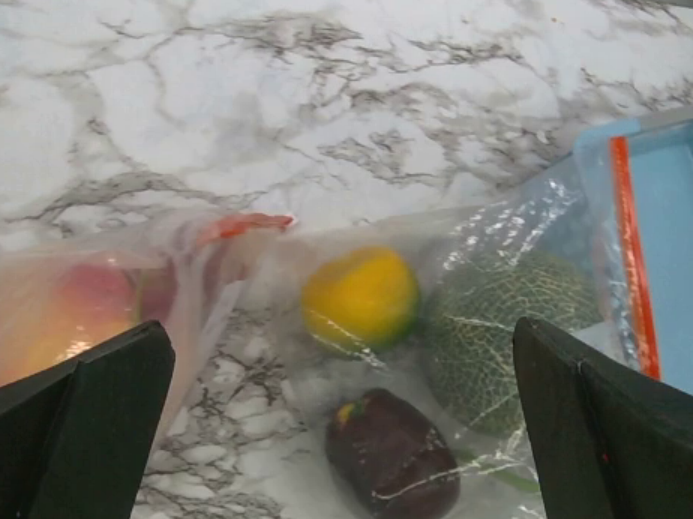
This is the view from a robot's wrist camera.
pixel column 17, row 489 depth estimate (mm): 85
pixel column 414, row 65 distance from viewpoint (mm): 461
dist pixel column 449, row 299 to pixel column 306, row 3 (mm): 254
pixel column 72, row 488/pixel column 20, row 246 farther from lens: pixel column 20, row 246
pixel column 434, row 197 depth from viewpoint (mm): 446
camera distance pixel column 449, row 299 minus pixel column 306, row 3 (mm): -96
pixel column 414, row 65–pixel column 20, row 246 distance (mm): 307
